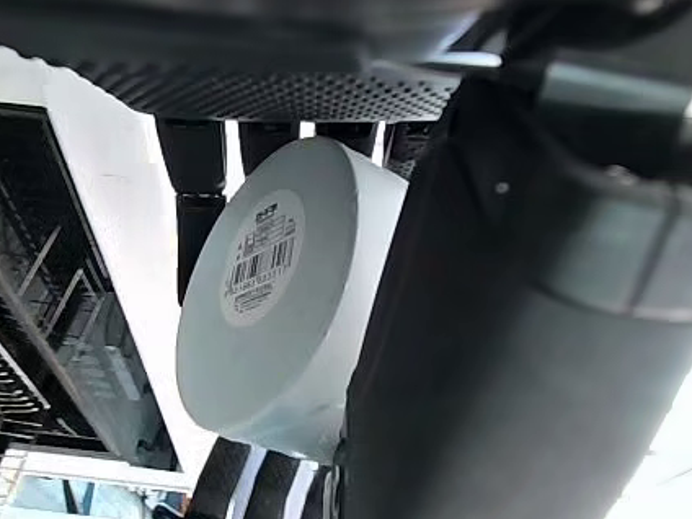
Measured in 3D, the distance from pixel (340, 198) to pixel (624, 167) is 52 millimeters.
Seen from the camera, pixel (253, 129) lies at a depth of 119 millimeters.
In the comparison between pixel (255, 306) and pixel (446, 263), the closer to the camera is pixel (446, 263).
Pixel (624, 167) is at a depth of 45 millimeters.
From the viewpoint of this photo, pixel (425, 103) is 92 millimeters away.
